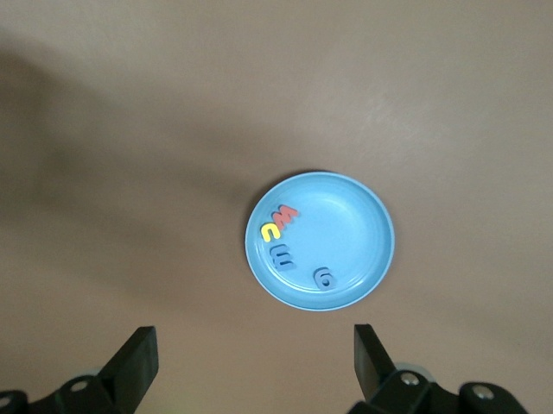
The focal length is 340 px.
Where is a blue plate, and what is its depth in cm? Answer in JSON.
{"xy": [320, 232], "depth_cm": 46.1}
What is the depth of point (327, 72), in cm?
41.6
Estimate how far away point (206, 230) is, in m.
0.476
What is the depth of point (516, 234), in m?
0.450
